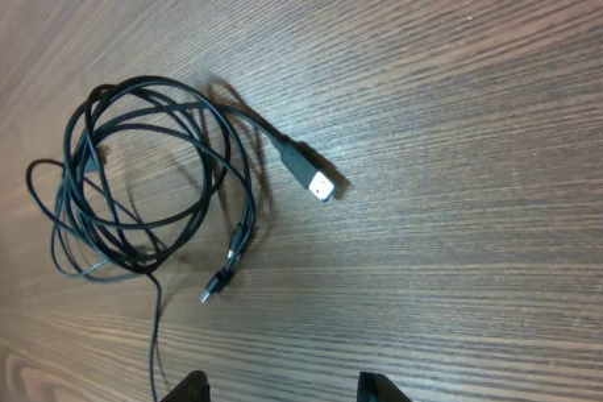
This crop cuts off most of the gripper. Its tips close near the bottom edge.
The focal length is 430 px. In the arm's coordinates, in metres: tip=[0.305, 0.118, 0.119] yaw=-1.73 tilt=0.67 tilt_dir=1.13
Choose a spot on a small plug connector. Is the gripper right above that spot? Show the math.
Small plug connector: pixel (221, 277)
Going straight down, the gripper lands at: (462, 256)
Offset right in the picture ≈ -0.157 m
Offset up in the picture ≈ -0.044 m
Picture right, in the arm's axes = (cos(yaw), sin(yaw)) = (cos(-1.73), sin(-1.73)) = (-0.159, -0.987)
Picture up, in the arm's axes = (-sin(yaw), cos(yaw)) = (0.987, -0.159)
Move = offset right · picture right + offset up · picture up = -0.157 · (-0.159, -0.987) + (-0.044) · (0.987, -0.159) = (-0.018, 0.162) m
Goal = tip + move = (0.305, 0.118) + (-0.018, 0.162) = (0.287, 0.280) m
Distance to move = √((-0.018)² + 0.162²) = 0.163 m
Lined up (within 0.02 m)? 0.163 ≥ 0.02, so no
